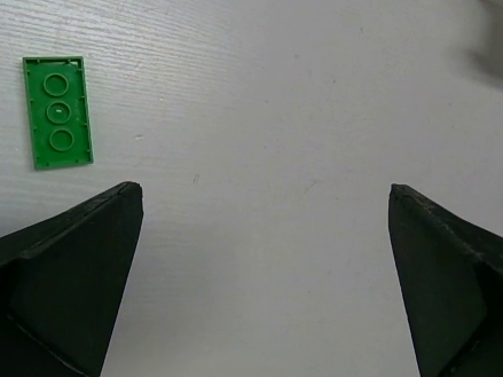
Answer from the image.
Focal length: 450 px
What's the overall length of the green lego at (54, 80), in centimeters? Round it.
6
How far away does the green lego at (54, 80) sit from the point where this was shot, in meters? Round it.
0.26
